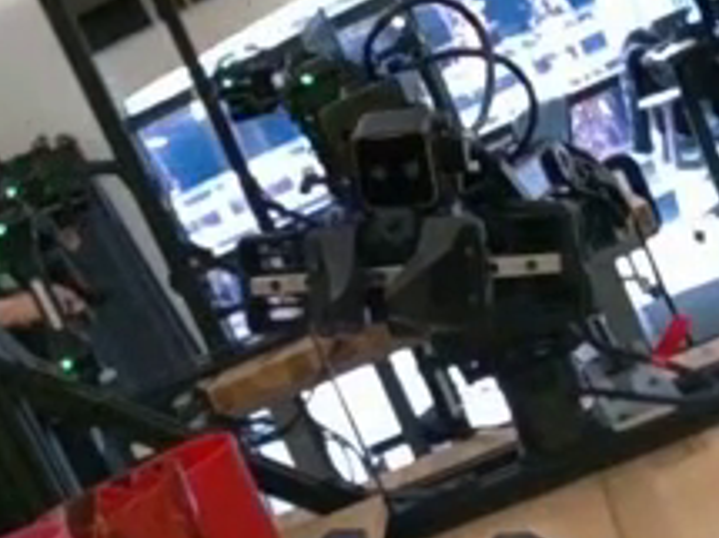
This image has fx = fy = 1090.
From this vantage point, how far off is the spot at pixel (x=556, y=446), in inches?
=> Close to 29.5 in.
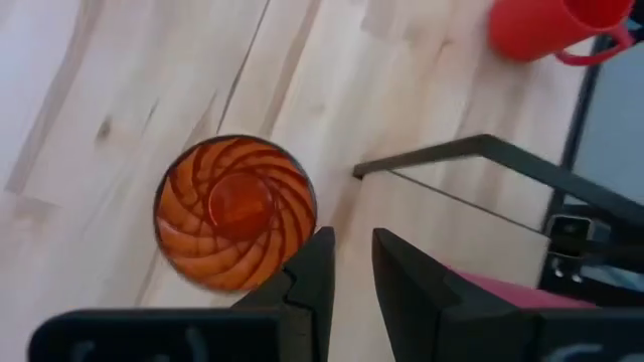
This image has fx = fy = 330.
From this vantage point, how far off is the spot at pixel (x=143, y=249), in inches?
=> Close to 11.0 in.
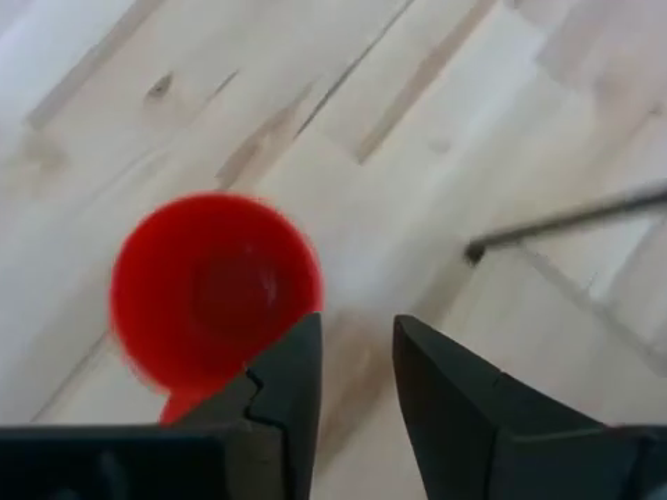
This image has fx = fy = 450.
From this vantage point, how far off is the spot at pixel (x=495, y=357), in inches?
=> Close to 9.9 in.
